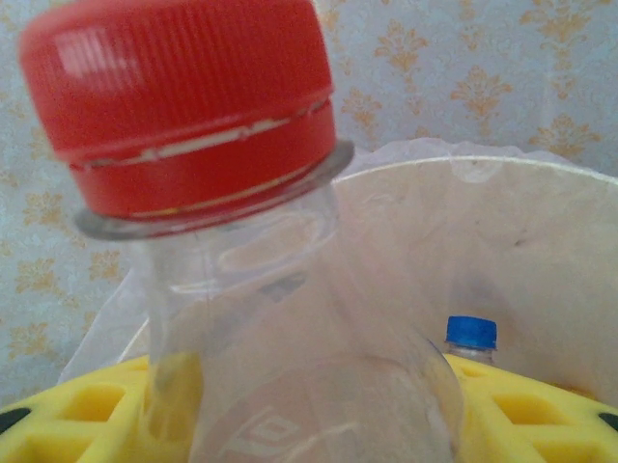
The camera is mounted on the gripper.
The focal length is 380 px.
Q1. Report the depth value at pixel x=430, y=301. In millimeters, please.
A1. 264 millimeters.

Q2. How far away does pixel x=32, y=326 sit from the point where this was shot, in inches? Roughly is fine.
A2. 21 inches.

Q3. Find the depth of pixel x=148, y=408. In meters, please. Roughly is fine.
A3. 0.07 meters.

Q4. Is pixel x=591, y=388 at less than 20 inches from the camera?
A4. Yes.

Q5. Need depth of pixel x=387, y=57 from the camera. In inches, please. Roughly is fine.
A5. 16 inches.

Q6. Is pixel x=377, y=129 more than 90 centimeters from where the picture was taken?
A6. No.

